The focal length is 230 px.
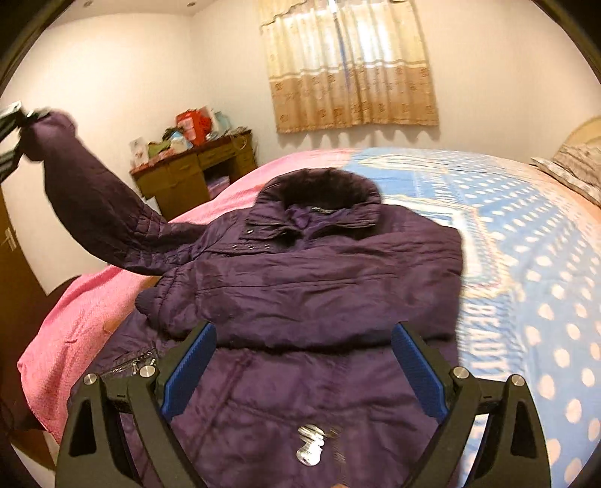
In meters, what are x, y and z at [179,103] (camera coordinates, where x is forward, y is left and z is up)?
(1.564, 1.150, 1.412)

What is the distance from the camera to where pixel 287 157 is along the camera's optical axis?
3.347 feet

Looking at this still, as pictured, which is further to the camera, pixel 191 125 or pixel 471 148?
pixel 191 125

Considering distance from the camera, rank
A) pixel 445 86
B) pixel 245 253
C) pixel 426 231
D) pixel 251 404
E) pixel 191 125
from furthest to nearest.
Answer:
pixel 191 125 > pixel 445 86 > pixel 245 253 > pixel 426 231 > pixel 251 404

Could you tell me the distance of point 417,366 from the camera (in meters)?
0.076

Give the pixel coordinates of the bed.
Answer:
[526,262]

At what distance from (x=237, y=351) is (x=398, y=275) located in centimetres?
17.9

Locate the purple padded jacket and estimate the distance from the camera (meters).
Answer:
(319, 285), 0.251 meters

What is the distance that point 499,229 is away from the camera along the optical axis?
30.2cm

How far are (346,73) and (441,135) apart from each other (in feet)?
2.894

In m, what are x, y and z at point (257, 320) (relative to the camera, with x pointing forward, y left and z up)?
(0.222, 0.046, -0.065)

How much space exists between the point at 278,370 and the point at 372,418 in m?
0.088

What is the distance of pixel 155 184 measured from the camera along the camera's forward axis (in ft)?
4.310

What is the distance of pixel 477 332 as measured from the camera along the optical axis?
0.171 metres

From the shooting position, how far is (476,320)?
0.598ft

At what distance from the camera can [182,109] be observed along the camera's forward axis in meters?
1.614

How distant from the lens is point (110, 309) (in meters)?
0.291

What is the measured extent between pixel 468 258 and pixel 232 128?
7.523 ft

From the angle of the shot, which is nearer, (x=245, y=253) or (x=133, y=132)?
(x=245, y=253)
